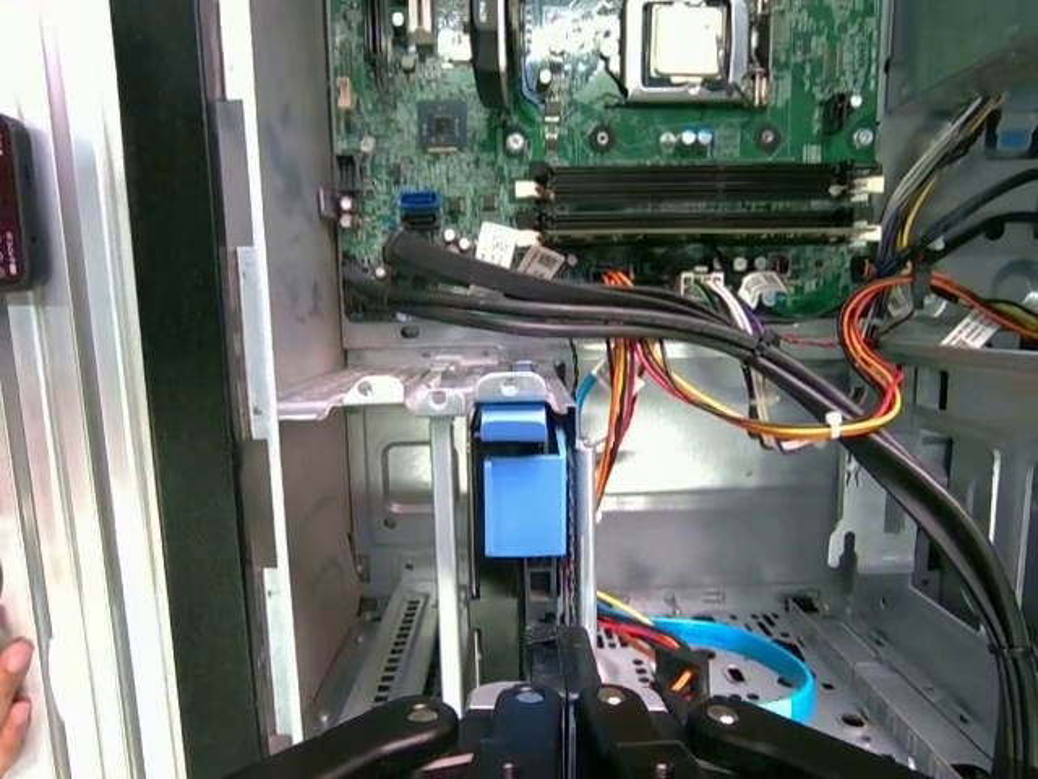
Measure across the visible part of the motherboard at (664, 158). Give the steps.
True size ≈ 24.1 cm
Edges: (336, 158), (875, 158)
Apparent size = 875 − 336 = 539 px
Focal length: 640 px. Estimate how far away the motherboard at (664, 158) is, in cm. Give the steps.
Depth = focal length × true size ÷ apparent size = 640 × 24.1 ÷ 539 = 28.6 cm
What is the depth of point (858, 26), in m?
0.283
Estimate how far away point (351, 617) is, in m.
0.293
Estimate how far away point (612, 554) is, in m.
0.330
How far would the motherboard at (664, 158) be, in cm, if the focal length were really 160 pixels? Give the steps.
Depth = focal length × true size ÷ apparent size = 160 × 24.1 ÷ 539 = 7.2 cm
